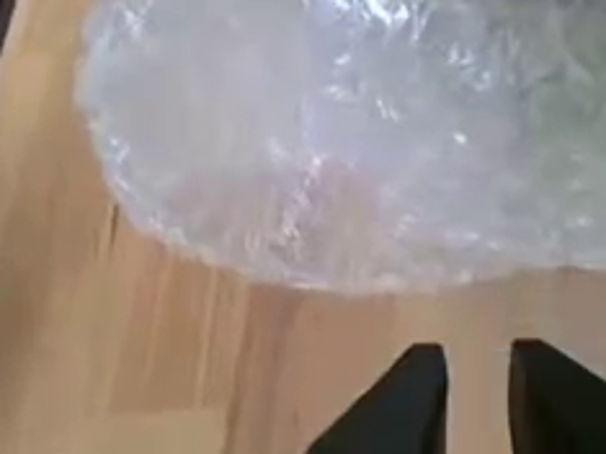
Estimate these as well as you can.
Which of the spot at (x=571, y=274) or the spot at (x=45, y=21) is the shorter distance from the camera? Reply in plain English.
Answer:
The spot at (x=571, y=274), I think.
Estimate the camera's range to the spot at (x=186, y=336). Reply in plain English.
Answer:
The spot at (x=186, y=336) sits about 22.7cm away.
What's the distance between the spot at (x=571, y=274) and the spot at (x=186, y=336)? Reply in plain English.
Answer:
Estimated: 10.2cm.
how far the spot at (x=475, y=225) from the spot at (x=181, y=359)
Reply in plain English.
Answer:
Best guess: 8.4cm.
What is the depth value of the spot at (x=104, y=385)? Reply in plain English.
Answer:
22.7cm, roughly.
